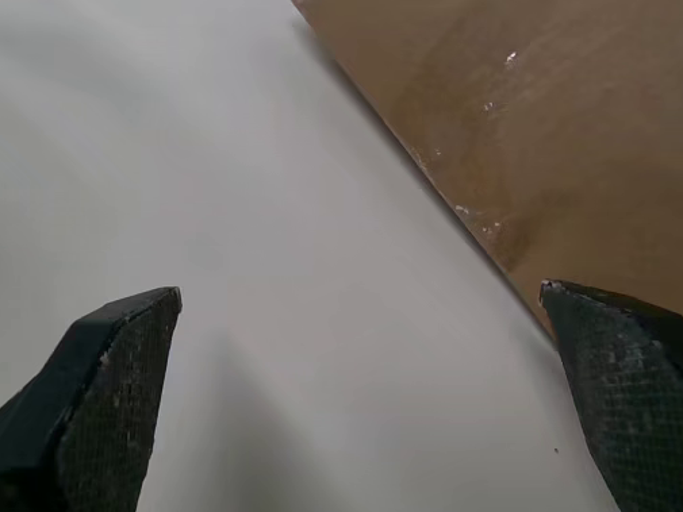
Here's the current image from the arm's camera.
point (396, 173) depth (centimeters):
17.0
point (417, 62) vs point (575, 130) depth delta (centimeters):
2.5
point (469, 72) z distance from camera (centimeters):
13.6
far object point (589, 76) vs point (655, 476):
point (589, 76)
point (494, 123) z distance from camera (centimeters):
13.3
